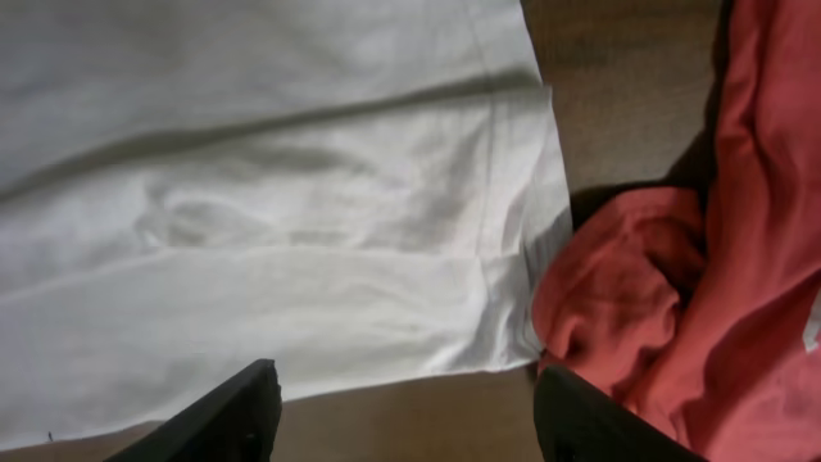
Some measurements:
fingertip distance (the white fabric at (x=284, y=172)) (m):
0.127
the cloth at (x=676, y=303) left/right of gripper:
right
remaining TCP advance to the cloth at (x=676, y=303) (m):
0.076
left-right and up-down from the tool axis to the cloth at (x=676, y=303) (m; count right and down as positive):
[0.115, 0.031]
